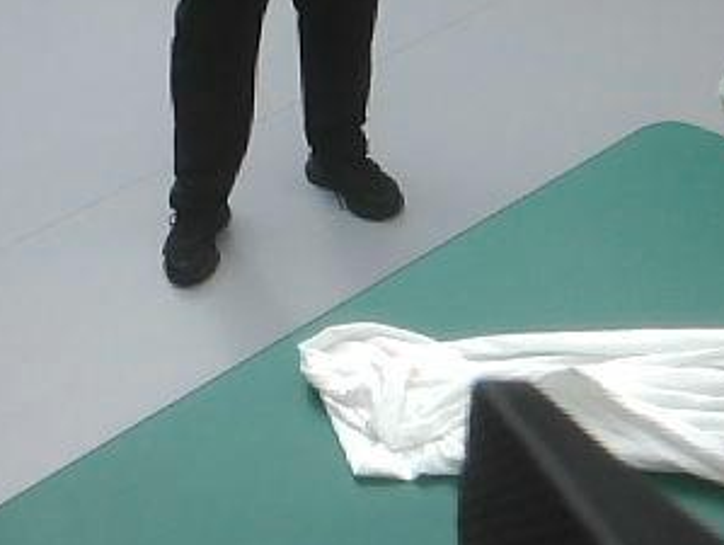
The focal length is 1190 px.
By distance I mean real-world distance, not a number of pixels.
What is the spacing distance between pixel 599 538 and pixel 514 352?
0.794m

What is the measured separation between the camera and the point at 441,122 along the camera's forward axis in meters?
2.644

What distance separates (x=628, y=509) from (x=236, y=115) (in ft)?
6.760

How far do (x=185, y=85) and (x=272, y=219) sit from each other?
44.2 cm

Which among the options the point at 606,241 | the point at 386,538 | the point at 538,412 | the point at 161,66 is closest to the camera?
the point at 538,412

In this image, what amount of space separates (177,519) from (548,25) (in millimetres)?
2355

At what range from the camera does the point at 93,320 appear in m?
2.229

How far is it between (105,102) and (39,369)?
999 millimetres

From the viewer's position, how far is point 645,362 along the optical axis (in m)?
0.846

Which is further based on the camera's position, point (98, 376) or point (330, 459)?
point (98, 376)

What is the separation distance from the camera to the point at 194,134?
213.5 centimetres

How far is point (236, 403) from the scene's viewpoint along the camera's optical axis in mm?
874

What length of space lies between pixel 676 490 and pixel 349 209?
1685 millimetres

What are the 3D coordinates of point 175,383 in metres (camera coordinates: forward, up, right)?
(2.058, -0.192, -0.319)

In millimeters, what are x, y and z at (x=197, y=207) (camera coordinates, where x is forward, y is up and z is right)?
(2273, 123, -313)

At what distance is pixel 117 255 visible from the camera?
239.6 centimetres

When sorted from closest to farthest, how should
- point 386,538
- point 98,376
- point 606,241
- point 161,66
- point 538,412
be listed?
point 538,412 < point 386,538 < point 606,241 < point 98,376 < point 161,66

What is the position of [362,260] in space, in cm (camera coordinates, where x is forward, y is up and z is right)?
(228.3, 2.3, 0.0)

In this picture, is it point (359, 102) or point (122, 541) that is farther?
point (359, 102)

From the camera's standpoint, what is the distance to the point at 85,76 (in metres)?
3.073

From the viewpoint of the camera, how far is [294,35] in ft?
10.173

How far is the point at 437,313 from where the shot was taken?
93.2 centimetres

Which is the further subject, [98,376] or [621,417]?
[98,376]
